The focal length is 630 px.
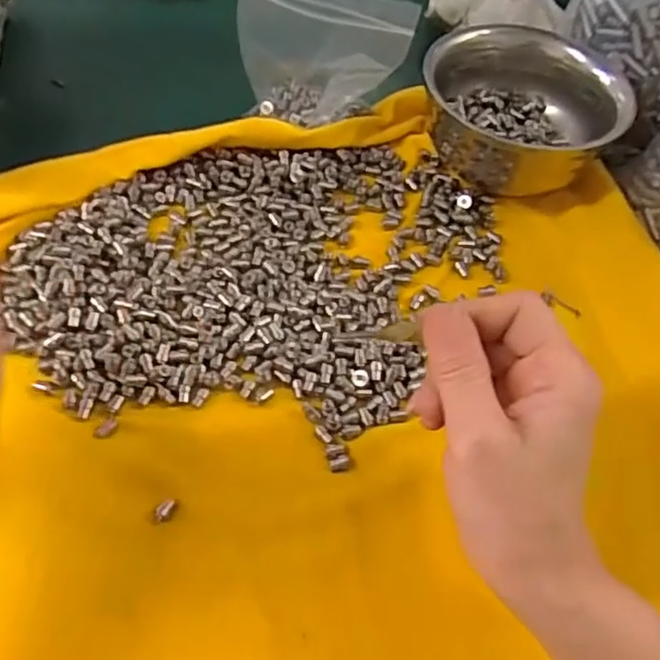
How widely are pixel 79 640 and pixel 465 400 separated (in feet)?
0.60

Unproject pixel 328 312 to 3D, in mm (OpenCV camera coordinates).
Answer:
(-1, -10, 351)

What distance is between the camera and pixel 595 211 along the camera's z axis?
15.56 inches

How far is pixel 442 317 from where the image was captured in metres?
0.23

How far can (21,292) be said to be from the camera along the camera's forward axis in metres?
0.34

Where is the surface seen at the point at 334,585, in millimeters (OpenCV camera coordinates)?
(2, 111, 277)

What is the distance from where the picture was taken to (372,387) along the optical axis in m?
0.33

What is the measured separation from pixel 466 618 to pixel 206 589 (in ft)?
0.37

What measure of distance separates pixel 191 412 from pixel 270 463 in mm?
48

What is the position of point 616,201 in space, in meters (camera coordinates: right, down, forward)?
(0.176, -0.079, 0.390)

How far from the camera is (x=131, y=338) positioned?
321 mm

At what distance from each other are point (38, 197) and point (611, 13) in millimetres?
365

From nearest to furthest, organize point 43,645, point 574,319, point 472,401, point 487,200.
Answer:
point 472,401, point 43,645, point 574,319, point 487,200

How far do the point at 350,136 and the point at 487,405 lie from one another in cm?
25.0

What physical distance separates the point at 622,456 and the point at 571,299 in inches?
3.71

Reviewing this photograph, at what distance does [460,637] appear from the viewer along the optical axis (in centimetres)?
27.3

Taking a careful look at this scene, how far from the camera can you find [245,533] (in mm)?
284

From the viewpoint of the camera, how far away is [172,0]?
517 millimetres

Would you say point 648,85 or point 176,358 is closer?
point 176,358

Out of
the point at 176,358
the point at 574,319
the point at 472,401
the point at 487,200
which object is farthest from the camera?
the point at 487,200

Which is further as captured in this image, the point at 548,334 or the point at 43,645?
the point at 43,645

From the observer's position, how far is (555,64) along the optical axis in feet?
1.25

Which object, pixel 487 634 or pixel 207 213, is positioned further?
pixel 207 213
